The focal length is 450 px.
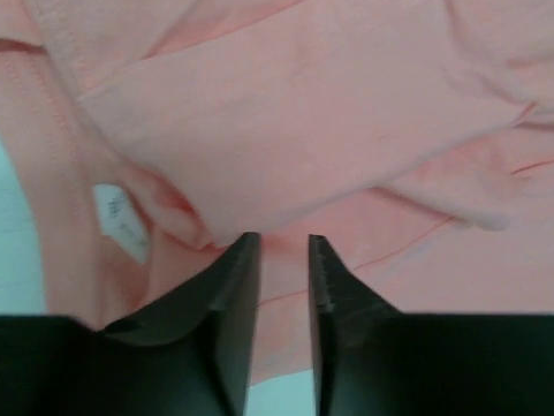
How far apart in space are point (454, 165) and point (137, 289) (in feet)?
0.594

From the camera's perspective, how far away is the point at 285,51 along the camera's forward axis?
20.5 centimetres

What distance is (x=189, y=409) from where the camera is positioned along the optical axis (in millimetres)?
61

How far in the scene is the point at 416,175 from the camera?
238 millimetres

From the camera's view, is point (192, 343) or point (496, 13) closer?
point (192, 343)

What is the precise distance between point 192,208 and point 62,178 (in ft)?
0.195

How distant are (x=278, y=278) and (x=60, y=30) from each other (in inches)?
6.01

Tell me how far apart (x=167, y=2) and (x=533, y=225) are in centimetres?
25.3

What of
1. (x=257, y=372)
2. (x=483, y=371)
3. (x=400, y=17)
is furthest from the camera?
(x=257, y=372)

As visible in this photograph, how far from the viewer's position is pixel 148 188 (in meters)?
0.206

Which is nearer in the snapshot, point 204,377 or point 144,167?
point 204,377

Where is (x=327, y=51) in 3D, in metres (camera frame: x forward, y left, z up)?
(0.211, -0.024, 0.074)

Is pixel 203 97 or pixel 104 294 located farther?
pixel 104 294

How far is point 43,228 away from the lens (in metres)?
0.210

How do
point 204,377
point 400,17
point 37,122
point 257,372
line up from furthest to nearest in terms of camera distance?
point 257,372
point 400,17
point 37,122
point 204,377

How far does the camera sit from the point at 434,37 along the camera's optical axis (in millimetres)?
227

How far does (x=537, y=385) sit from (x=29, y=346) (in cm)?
3.7

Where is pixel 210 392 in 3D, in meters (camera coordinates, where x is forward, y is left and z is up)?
(0.062, 0.009, -0.025)

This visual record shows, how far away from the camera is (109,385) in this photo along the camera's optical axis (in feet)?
0.130

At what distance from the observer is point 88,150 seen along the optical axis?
7.97 inches

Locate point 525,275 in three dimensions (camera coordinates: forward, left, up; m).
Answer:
(0.298, -0.168, -0.046)

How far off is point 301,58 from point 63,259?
5.73 inches

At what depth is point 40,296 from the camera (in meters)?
0.220
